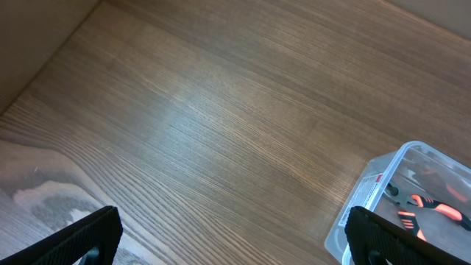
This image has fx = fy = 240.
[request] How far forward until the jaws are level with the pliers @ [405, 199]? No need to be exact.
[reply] 21 cm
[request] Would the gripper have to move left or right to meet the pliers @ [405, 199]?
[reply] right
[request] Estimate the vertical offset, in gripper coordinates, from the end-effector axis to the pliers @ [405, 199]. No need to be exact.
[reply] down by 18 cm
